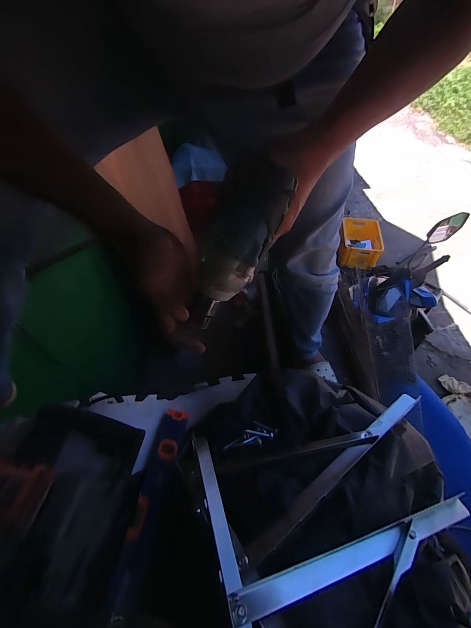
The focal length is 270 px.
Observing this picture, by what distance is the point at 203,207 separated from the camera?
7.553 ft

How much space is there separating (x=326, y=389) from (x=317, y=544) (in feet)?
0.797

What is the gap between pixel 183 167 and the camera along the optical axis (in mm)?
2371

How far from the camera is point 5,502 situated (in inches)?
15.72

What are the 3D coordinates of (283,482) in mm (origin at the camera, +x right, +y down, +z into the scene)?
(81, 283, 451)

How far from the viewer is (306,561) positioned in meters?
0.384

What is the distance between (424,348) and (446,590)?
7.022ft

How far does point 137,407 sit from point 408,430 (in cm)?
57.1

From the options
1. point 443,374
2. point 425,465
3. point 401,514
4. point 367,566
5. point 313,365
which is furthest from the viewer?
point 443,374

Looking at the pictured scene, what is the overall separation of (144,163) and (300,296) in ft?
5.119

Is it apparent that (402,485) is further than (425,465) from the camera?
No

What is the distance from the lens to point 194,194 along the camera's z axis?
2.325 m

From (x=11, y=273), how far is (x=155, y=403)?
373 millimetres

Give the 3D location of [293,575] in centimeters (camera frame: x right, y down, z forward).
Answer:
(8.1, 36.5, 37.4)

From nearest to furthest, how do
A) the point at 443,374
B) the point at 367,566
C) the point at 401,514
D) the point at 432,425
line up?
the point at 367,566
the point at 401,514
the point at 432,425
the point at 443,374

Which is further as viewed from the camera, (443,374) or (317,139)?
(443,374)

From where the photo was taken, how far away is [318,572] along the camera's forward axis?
38.4 cm

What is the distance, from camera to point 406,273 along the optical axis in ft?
4.052

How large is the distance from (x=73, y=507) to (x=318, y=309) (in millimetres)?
622

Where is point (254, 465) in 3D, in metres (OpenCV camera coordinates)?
(0.033, 0.266, 0.472)

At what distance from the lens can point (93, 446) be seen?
1.608ft

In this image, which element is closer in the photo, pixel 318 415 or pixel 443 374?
pixel 318 415

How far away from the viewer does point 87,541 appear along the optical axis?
39.5 centimetres
